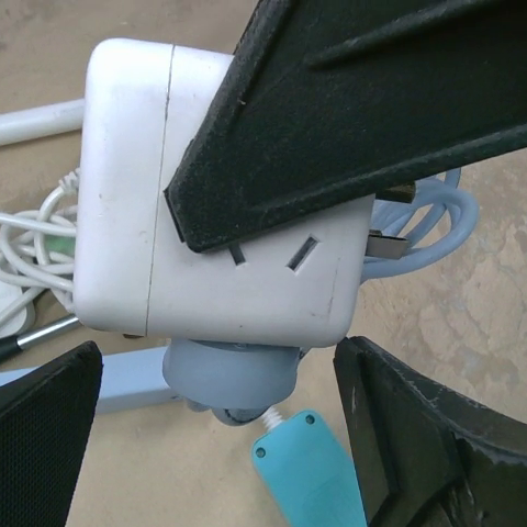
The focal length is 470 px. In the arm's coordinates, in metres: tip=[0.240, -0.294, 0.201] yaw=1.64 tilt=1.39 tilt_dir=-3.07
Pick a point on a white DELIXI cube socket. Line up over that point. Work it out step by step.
White DELIXI cube socket: at (266, 291)
Spot straight below the gripper: (226, 344)
Error right in the picture ≈ 0.010 m
Error up in the picture ≈ -0.013 m (measured in the arm's xy plane; from this camera angle, the point appears above the landing spot)
Picture right, in the arm's axes = (cos(yaw), sin(yaw)) = (cos(1.64), sin(1.64)) = (-0.069, 0.998)
Picture up, in the arm's axes = (-sin(yaw), cos(yaw)) = (-0.998, -0.069)
Move = error right × picture right + error up × picture up = 0.010 × (-0.069, 0.998) + (-0.013) × (-0.998, -0.069) = (0.012, 0.011) m
New position = tip + move = (0.240, -0.294) + (0.012, 0.011) = (0.252, -0.283) m
Length of the move = √(0.012² + 0.011²) = 0.016 m
Lined up to begin with (within 0.02 m)? 0.016 < 0.02, so yes
